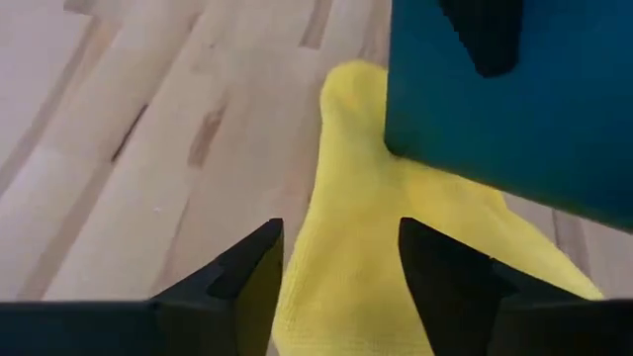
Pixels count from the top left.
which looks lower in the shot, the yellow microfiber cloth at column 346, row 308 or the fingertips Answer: the yellow microfiber cloth at column 346, row 308
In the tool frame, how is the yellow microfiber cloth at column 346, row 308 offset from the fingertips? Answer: right: 0.2 cm, down: 4.6 cm, forward: 1.5 cm
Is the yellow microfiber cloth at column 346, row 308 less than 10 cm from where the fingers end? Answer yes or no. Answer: yes
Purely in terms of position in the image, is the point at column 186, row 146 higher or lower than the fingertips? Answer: higher
